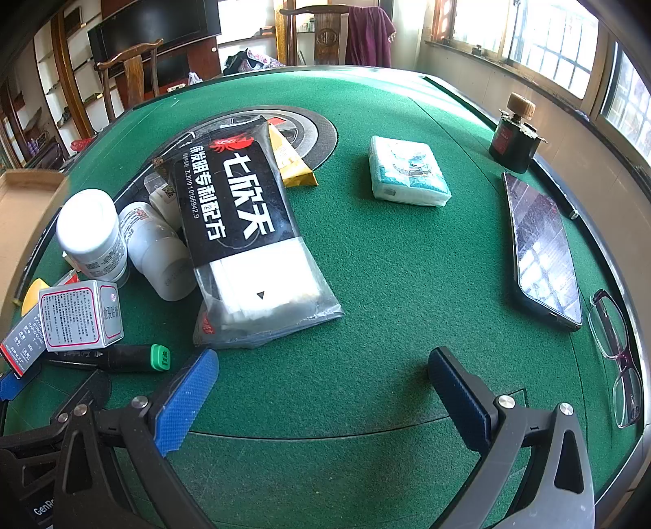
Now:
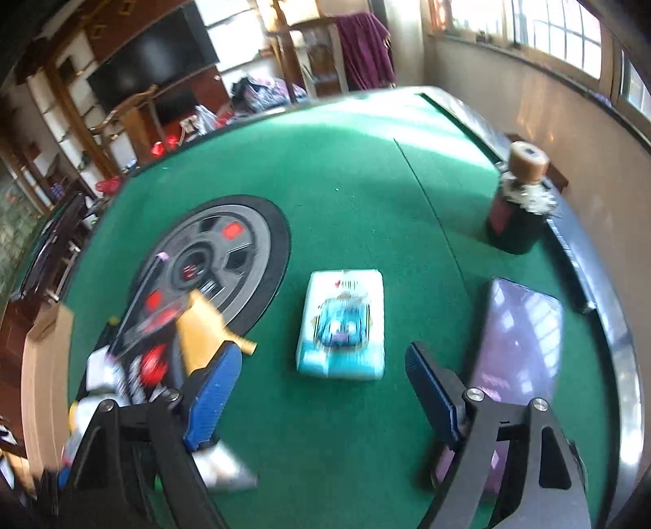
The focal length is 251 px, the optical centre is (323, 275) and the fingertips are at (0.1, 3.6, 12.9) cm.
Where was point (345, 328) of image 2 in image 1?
[413, 165]
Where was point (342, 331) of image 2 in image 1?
[411, 166]
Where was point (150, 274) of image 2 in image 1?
[170, 149]
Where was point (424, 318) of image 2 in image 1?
[464, 184]
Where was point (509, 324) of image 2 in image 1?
[525, 198]
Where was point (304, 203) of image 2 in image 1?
[341, 114]
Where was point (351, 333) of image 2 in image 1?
[421, 167]
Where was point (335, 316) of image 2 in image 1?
[402, 158]
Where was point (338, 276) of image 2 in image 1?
[395, 141]
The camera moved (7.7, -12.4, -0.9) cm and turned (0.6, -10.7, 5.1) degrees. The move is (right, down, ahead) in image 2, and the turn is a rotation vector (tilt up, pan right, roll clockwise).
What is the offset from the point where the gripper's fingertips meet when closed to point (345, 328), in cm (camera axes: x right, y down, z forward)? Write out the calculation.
Same point in image 1: (413, 165)
Lens distortion: too large to triangulate
Depth by eye ≈ 16.4 cm
Right of the camera ≈ 1.5 cm
Down from the camera ≈ 3.6 cm
From the fingertips = (right, down, depth) − fingertips = (1.5, 3.6, 16.4) − (0.1, 3.6, 12.9) = (1.4, 0.0, 3.5) cm
Between the fingers? no
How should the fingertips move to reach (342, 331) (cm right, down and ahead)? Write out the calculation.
Same point in image 1: (411, 166)
Lens distortion: too large to triangulate
Depth by eye ≈ 16.3 cm
Right of the camera = (x − centre x) × depth / focal length = (342 − 323) × 16.3 / 251 = 1.2 cm
Down from the camera = (y − centre y) × depth / focal length = (331 − 275) × 16.3 / 251 = 3.6 cm
From the fingertips = (right, down, depth) − fingertips = (1.2, 3.6, 16.3) − (0.1, 3.6, 12.9) = (1.1, 0.0, 3.4) cm
Between the fingers? no
